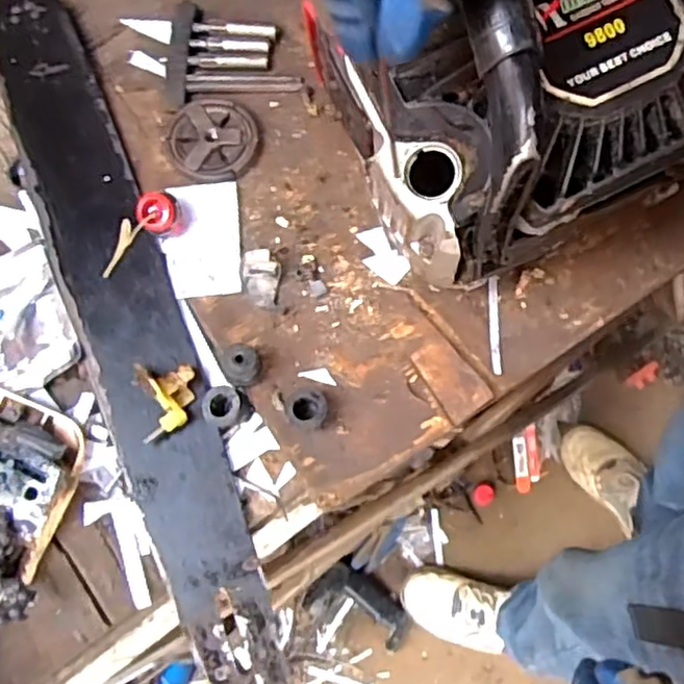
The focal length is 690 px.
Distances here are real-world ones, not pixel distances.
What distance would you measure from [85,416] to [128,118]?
22.1cm

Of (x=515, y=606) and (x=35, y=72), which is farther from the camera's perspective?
(x=515, y=606)

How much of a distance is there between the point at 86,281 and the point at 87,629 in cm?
21.8

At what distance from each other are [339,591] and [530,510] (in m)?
0.369

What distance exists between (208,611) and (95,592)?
7.2 cm

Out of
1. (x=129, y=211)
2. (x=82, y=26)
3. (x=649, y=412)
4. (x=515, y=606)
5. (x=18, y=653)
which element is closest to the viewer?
(x=18, y=653)

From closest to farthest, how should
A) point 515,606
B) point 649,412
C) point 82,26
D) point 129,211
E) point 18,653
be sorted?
1. point 18,653
2. point 129,211
3. point 82,26
4. point 515,606
5. point 649,412

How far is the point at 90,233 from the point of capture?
1.551 ft

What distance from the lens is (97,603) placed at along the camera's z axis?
1.365ft

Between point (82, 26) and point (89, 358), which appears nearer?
point (89, 358)

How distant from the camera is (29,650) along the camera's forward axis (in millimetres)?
409

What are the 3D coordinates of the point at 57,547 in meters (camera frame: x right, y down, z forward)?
(-0.175, 0.126, 0.426)

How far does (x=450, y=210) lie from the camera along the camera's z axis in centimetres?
34.1

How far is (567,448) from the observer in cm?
120.4

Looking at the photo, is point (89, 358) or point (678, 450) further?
point (678, 450)

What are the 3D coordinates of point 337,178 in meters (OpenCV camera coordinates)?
(-0.003, -0.115, 0.490)

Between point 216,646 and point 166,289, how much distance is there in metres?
0.228

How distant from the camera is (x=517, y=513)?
1.216 meters

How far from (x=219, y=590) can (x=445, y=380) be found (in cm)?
18.7

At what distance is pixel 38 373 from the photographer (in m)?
0.454

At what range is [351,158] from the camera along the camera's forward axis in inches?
19.31

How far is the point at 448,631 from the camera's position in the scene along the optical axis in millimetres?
1096

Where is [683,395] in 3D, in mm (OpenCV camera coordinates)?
(621, 97, 1231)
